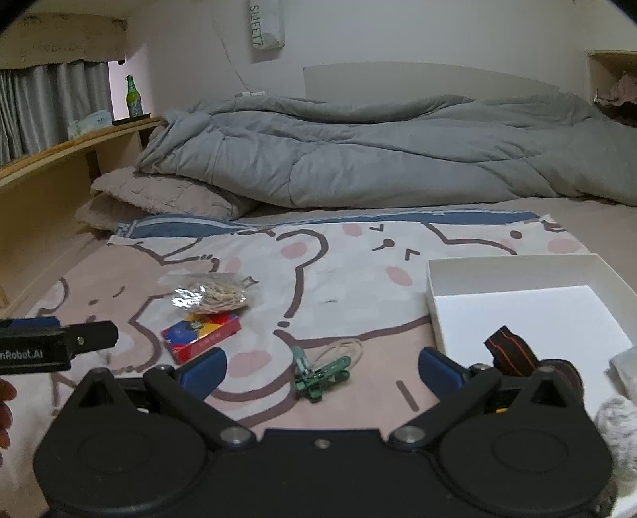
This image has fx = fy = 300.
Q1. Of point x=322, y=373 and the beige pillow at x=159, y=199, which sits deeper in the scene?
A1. The beige pillow at x=159, y=199.

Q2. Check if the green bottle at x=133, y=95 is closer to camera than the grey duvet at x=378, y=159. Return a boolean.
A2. False

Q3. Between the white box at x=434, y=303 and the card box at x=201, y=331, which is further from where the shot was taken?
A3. The card box.

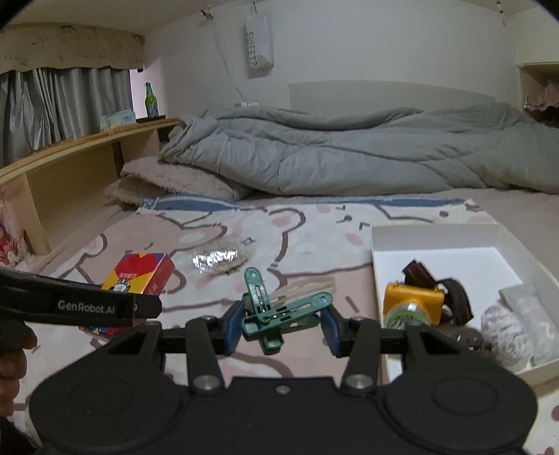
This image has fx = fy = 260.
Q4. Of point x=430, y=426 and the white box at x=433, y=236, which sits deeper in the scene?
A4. The white box at x=433, y=236.

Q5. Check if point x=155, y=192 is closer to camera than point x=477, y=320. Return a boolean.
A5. False

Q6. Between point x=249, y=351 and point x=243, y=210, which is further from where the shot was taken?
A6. Point x=243, y=210.

